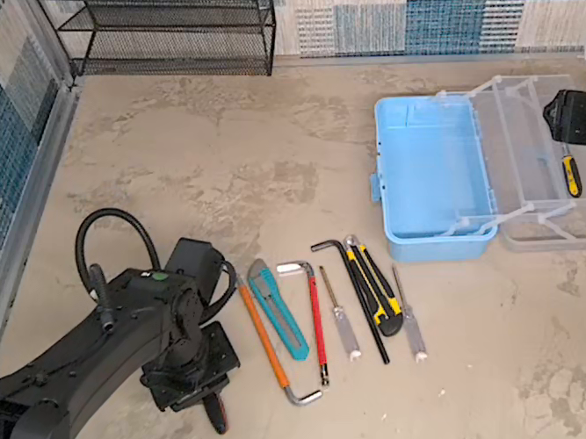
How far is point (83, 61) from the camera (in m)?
1.125
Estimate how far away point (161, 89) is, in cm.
120.1
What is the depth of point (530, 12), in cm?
121.0
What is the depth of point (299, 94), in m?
1.195
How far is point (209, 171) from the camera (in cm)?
109.1
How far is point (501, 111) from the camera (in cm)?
99.2
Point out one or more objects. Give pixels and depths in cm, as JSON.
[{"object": "yellow handled ratchet wrench", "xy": [572, 171], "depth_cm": 92.2}, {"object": "red handled hex key", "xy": [311, 280], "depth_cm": 95.1}, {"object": "yellow black utility knife", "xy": [387, 312], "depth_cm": 90.7}, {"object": "long black hex key", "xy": [330, 242], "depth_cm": 99.2}, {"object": "teal utility knife", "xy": [271, 296], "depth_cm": 93.2}, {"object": "small clear handled screwdriver", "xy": [343, 328], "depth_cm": 90.6}]
